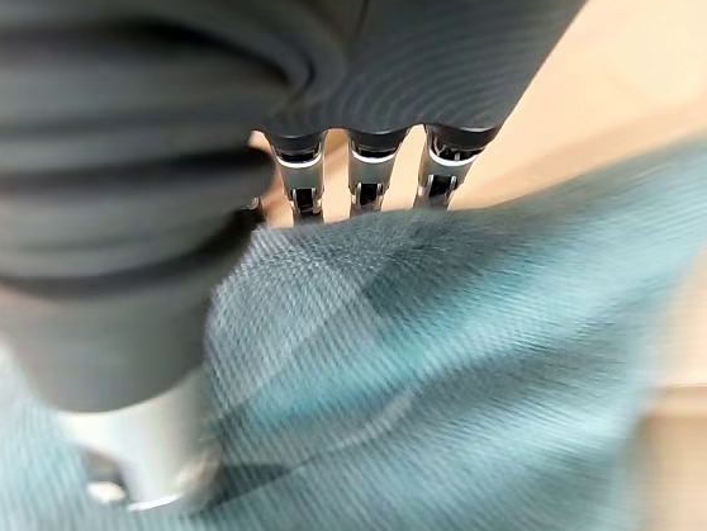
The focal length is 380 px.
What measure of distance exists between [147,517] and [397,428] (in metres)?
0.077

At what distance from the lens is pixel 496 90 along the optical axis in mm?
63

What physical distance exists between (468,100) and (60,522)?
14.8cm

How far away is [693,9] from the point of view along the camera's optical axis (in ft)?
0.461

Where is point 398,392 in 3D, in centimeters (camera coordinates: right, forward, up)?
(1.2, 10.6, -3.5)

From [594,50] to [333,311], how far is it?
149 millimetres

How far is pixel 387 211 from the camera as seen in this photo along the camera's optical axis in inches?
4.56

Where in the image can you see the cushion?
(442,383)

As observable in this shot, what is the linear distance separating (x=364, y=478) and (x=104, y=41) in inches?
4.11

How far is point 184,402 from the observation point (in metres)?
0.065

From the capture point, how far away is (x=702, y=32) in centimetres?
14.0

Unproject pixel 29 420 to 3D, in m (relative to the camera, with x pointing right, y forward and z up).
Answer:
(-0.087, 0.097, -0.042)

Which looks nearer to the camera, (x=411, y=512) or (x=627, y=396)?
(x=411, y=512)

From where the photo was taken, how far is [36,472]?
0.101 meters

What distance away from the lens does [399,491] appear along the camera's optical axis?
9.6cm

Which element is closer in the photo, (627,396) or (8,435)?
(8,435)

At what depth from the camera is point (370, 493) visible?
9.7 centimetres

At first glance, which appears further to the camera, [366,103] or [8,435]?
[8,435]
